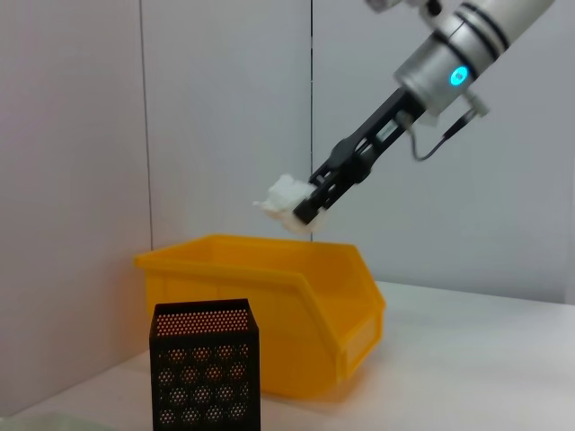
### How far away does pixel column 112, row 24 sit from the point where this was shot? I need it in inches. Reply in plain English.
Pixel column 112, row 24 lies at roughly 21.3 in from the camera.

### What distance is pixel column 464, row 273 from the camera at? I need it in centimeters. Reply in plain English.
Measured from the camera, pixel column 464, row 273 is 86.6 cm away.

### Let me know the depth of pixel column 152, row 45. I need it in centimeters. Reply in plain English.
In camera coordinates, pixel column 152, row 45 has a depth of 59.9 cm.

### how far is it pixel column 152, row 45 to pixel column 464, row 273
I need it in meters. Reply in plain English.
Pixel column 152, row 45 and pixel column 464, row 273 sit about 0.574 m from each other.

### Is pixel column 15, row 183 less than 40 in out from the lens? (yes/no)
yes

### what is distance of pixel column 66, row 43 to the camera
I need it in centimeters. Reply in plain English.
Pixel column 66, row 43 is at a depth of 49.2 cm.

